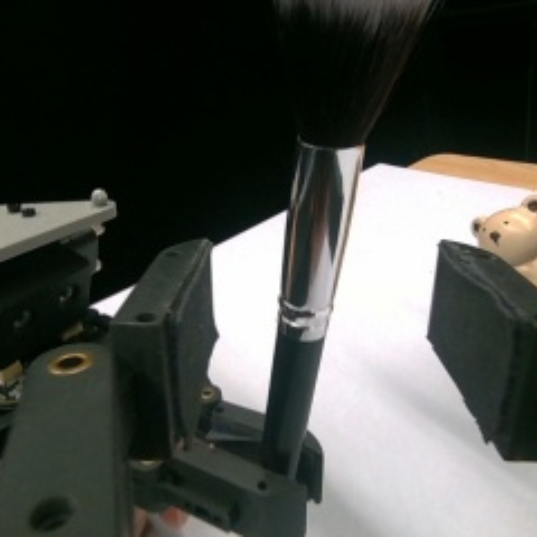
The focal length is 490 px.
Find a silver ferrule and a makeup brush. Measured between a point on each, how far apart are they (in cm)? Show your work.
Silver ferrule: pixel (327, 164), depth: about 9.4 cm
Makeup brush: pixel (347, 39), depth: about 7.6 cm
Gap in the image plane: about 1.6 cm
Depth gap = 9.4 - 7.6 = 1.8 cm
Total distance = sqrt(gap in the image plane^2 + depth gap^2) = sqrt(1.6^2 + 1.8^2) = 2.4 cm
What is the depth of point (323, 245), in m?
0.102
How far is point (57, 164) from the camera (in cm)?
92.7
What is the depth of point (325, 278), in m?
0.107
